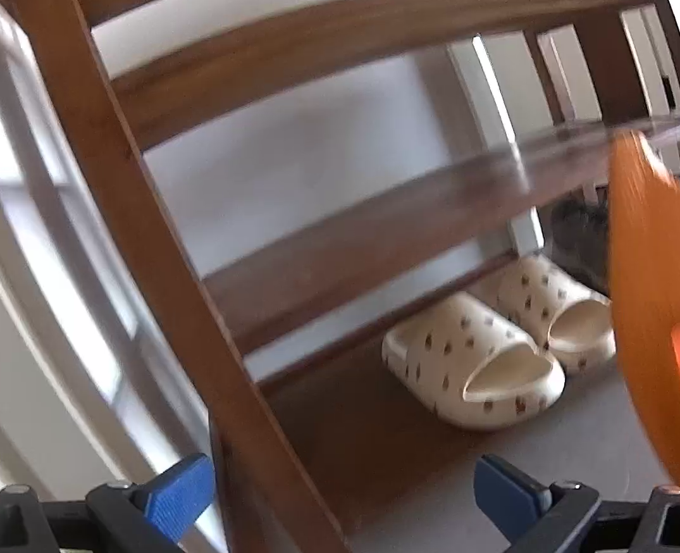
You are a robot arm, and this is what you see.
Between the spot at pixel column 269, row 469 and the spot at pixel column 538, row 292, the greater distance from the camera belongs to the spot at pixel column 538, row 292.
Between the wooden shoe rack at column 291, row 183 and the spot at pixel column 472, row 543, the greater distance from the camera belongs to the wooden shoe rack at column 291, row 183.
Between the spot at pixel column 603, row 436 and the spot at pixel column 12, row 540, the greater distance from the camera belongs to the spot at pixel column 603, row 436.
